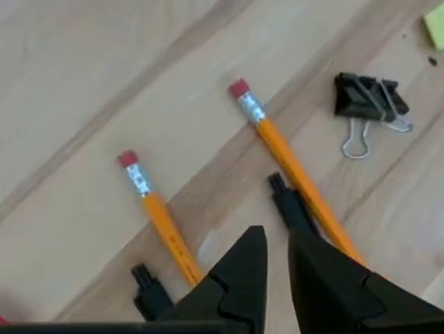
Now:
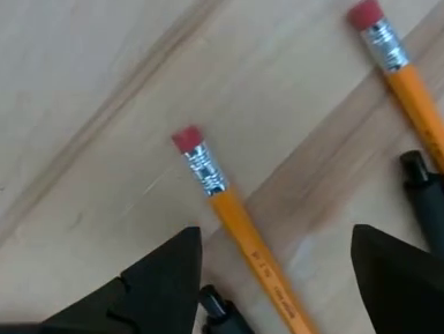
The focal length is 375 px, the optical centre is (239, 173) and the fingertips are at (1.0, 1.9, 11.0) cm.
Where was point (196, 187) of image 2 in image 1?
[132, 192]
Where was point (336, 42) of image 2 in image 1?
[223, 105]
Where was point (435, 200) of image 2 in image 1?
[292, 205]
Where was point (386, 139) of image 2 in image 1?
[259, 166]
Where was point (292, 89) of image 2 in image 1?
[195, 133]
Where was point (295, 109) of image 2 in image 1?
[197, 145]
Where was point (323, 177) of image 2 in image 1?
[219, 189]
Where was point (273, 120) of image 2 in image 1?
[184, 151]
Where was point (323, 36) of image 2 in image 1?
[215, 101]
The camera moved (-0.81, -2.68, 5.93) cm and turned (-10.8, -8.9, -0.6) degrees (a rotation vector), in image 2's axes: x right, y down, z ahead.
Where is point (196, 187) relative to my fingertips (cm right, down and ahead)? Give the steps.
Same point in image 1: (132, 192)
Lens distortion: small
Without the rotation = (132, 192) rotated by (10.8, 8.9, 0.6) degrees = (192, 121)
Disparity in y = 121 - 187 = -66 px
Pixels from centre = 121 - 173 = -52 px
Depth = (focal length * move down - pixels from centre * move ahead) / disparity = (375 * (-2.68) - (-52) * 5.93) / (-66) = (-1005 - (-308.36)) / (-66) = -696.64 / (-66) = 10.6 cm
Right of the camera = (x - centre x) * depth / focal length = (196 - 239) * 10.6 / 375 = -1.2 cm
Down from the camera = (y - centre y) * depth / focal length = (187 - 173) * 10.6 / 375 = 0.4 cm
Offset = (right, down, depth) - fingertips = (-1.2, 0.4, 10.6) - (1.0, 1.9, 11.0) = (-2.2, -1.5, -0.4) cm
Is that point where the fingertips would close? maybe
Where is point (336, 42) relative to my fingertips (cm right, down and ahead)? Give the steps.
Same point in image 1: (223, 105)
Lens distortion: small
Without the rotation = (223, 105) rotated by (10.8, 8.9, 0.6) degrees = (283, 28)
Disparity in x = 283 - 336 = -53 px
Pixels from centre = 283 - 239 = 44 px
Depth = (focal length * move right - pixels from centre * move ahead) / disparity = (375 * (-0.81) - 44 * 5.93) / (-53) = (-303.75 - 260.92) / (-53) = -564.67 / (-53) = 10.7 cm
Right of the camera = (x - centre x) * depth / focal length = (336 - 239) * 10.7 / 375 = 2.8 cm
Down from the camera = (y - centre y) * depth / focal length = (42 - 173) * 10.7 / 375 = -3.7 cm
Offset = (right, down, depth) - fingertips = (2.8, -3.7, 10.7) - (1.0, 1.9, 11.0) = (1.8, -5.6, -0.3) cm
Is that point where the fingertips would close? no
